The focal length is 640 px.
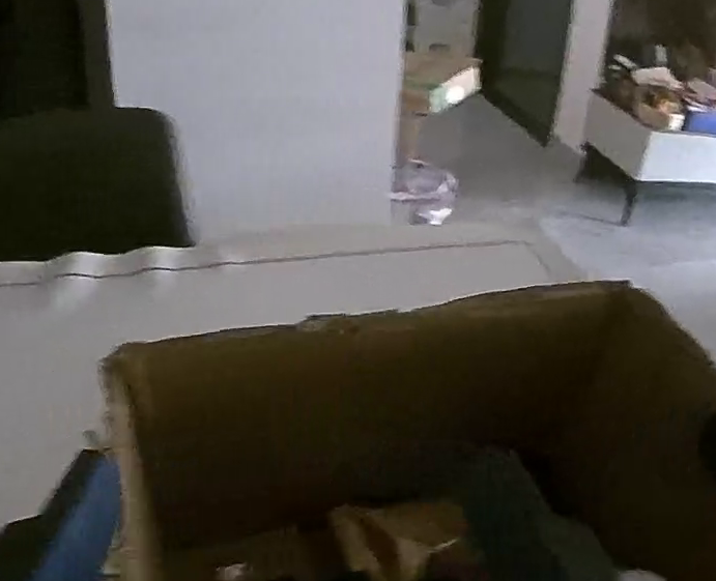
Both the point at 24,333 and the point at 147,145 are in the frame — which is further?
the point at 147,145

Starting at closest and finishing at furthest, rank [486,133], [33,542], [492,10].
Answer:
[33,542]
[486,133]
[492,10]

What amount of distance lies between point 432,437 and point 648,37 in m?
2.486

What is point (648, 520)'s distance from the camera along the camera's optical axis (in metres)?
0.277

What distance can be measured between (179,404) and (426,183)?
1603 mm

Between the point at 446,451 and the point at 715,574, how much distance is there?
0.483 ft

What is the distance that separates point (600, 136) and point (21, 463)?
7.808ft

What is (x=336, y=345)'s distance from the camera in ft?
0.804

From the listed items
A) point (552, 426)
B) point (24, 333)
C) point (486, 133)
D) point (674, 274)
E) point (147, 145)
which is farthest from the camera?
point (486, 133)

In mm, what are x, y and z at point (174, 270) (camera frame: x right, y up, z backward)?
(-158, 17, -535)

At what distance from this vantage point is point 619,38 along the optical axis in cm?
221.7

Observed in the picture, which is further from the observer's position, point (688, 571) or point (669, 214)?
point (669, 214)

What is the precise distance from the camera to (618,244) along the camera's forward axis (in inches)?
84.23

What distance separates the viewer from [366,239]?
596 millimetres

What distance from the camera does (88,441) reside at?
0.371 metres

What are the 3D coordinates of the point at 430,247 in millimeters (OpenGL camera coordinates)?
(68, 40, -590)

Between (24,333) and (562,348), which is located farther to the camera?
(24,333)

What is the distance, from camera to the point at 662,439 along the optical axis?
0.879ft

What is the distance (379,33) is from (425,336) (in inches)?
45.30

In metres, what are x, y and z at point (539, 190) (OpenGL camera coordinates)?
(0.724, 0.396, -2.444)

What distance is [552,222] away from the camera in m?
2.228

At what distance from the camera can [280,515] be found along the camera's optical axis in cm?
30.4

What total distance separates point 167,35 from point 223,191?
37.6 centimetres
